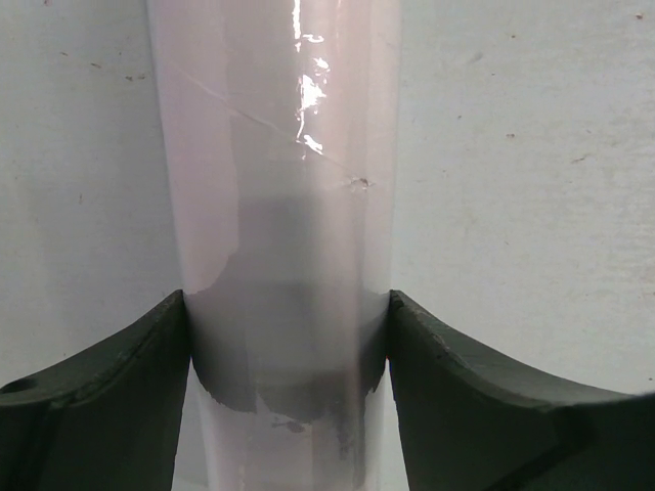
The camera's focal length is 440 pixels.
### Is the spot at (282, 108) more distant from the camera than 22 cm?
no

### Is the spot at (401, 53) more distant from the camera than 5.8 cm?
yes

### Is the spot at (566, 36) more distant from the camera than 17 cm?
no

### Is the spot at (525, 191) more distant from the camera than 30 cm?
no

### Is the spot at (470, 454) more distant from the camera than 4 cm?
yes

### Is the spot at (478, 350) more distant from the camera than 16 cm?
no

